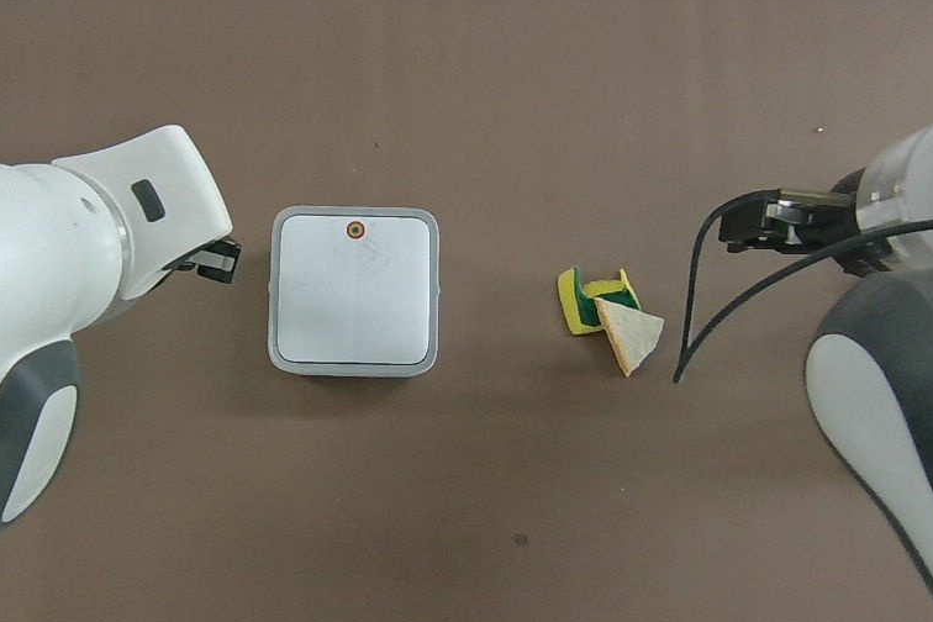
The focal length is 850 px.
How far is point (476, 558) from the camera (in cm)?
84.9
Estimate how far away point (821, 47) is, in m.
0.927
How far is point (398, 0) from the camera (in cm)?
92.9
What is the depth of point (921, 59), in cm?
92.8
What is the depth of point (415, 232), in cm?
76.5
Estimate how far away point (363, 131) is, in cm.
90.5
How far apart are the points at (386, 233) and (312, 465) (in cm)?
25.6
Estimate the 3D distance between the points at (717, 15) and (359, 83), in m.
0.400
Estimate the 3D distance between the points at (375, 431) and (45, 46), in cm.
54.9
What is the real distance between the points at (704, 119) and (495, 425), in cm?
39.9
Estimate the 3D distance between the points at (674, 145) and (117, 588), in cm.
73.3
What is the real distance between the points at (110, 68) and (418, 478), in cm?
54.6
